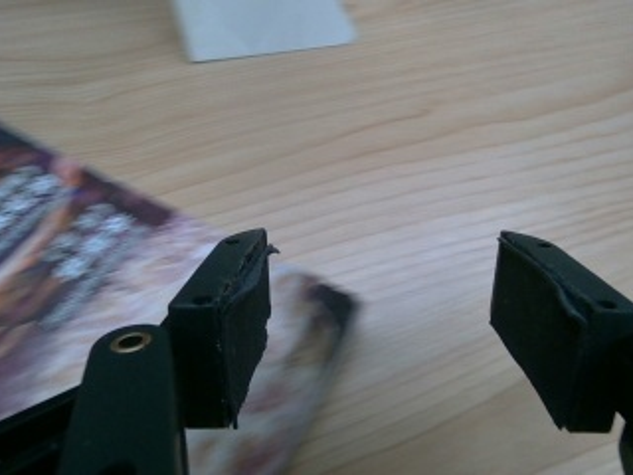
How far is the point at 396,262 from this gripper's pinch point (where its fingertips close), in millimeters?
36

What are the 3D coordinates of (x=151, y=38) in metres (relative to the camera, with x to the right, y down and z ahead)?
(-0.081, -0.098, 0.216)

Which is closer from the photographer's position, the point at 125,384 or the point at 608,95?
the point at 125,384

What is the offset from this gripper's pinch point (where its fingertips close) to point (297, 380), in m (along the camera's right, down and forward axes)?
(-0.021, 0.034, 0.011)

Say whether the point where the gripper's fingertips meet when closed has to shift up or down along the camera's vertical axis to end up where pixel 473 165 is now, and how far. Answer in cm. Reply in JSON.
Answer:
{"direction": "up", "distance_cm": 3.7}

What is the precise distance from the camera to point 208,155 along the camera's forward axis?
0.173 meters

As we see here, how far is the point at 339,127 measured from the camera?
0.184 m

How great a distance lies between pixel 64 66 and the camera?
0.202 meters

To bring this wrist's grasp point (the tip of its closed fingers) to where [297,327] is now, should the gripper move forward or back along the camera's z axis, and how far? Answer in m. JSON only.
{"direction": "forward", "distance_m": 0.021}

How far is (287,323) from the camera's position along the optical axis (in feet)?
0.441

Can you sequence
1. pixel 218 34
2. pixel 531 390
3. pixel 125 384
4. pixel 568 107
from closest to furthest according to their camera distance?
pixel 125 384, pixel 531 390, pixel 568 107, pixel 218 34

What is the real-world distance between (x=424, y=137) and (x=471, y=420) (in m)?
0.114

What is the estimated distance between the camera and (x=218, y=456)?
113 millimetres

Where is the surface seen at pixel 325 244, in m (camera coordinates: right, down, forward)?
(0.003, 0.002, 0.151)

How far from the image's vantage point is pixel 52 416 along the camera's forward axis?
0.065m

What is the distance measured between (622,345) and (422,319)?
0.073m

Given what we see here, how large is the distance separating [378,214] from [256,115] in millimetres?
72

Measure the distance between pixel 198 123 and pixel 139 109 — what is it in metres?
0.027

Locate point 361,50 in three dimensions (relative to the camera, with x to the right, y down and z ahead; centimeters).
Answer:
(2.3, -9.5, 21.6)

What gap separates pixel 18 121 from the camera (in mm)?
182

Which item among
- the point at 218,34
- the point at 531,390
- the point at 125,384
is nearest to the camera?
the point at 125,384

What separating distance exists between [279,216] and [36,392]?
8.8 centimetres

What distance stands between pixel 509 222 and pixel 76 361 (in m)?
0.150

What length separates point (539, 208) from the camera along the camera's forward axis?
0.161 metres

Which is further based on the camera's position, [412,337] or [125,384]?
[412,337]

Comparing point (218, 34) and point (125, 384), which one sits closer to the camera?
point (125, 384)

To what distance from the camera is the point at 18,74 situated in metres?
0.199
